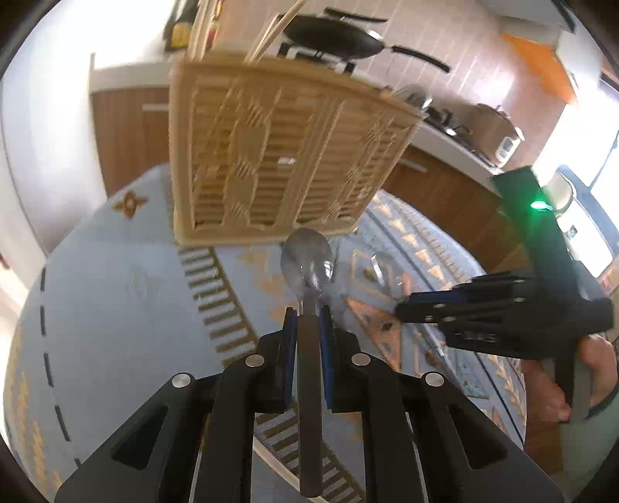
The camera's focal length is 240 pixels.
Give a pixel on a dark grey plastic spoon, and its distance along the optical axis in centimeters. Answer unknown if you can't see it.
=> (307, 263), 14.9 centimetres
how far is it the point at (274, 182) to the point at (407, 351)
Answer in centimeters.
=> 16.7 centimetres.
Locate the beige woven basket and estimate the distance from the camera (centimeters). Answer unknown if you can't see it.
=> (279, 154), 13.6 centimetres
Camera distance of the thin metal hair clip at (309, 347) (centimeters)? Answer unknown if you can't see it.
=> unknown
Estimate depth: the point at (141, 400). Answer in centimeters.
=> 9.7 centimetres.
